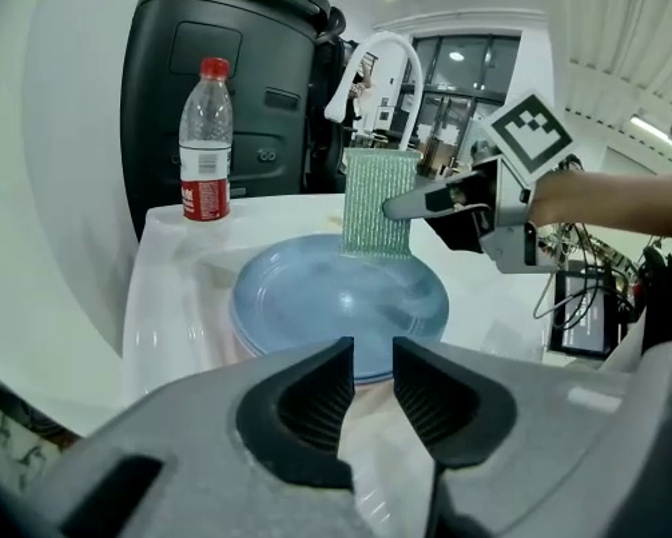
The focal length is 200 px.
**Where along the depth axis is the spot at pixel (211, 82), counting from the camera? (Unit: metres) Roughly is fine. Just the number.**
0.15

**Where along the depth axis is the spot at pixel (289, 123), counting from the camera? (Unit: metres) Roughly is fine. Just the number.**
0.52

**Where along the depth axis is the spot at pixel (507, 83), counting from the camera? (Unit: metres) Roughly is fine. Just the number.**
2.46

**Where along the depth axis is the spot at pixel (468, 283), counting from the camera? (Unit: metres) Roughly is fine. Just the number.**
0.30

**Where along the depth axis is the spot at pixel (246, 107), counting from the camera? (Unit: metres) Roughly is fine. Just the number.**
0.41

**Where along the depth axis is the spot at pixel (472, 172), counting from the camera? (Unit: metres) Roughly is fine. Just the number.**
0.13

